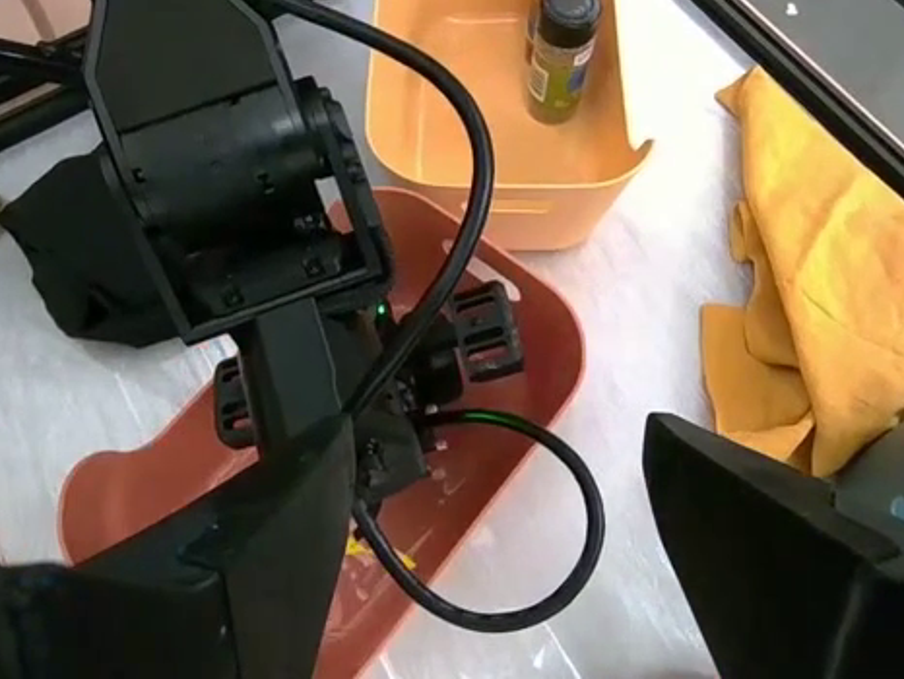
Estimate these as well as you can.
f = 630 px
To center on the dark-lidded spice jar seen at (x=571, y=16), the arm must translate right.
Measured left/right from the fingertips, the yellow cloth seen at (x=854, y=338) sits twenty-six centimetres right.
The forward offset of the dark-lidded spice jar seen at (x=571, y=16) from the gripper's fingertips along the approach axis is forty centimetres.
